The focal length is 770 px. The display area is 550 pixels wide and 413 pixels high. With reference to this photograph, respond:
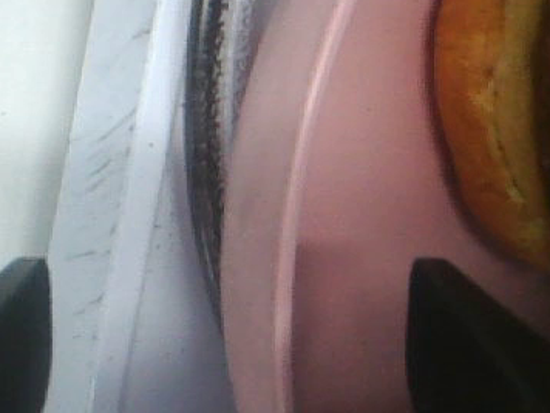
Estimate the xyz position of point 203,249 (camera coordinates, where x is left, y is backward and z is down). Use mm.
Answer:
(14, -153, 8)

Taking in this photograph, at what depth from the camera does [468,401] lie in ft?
0.340

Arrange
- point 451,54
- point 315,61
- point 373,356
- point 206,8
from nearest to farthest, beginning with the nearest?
point 315,61
point 206,8
point 451,54
point 373,356

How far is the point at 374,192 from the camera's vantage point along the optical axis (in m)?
0.178

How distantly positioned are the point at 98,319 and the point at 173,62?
5.2cm

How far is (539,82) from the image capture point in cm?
16.0

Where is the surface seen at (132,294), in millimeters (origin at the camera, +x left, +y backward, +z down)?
(28, -153, 17)

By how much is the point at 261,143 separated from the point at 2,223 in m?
0.086

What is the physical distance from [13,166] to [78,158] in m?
0.027

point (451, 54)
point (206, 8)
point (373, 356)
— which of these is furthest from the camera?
point (373, 356)

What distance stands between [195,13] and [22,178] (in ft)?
0.223

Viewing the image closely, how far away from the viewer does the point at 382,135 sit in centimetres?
17.5

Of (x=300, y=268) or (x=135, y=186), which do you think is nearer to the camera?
(x=135, y=186)

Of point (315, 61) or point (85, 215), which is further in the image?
point (85, 215)

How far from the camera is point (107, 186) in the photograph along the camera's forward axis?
0.152m

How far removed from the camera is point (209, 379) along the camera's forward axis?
6.81 inches

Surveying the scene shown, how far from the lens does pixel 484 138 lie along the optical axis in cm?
16.6

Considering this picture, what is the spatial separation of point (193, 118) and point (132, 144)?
1.3 cm

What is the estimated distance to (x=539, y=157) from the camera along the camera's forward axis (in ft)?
0.545

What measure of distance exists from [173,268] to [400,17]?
0.243 ft

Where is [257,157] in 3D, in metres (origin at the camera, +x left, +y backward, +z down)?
(0.003, -0.126, -0.008)

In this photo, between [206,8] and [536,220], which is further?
[536,220]

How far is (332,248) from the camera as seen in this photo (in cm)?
17.4
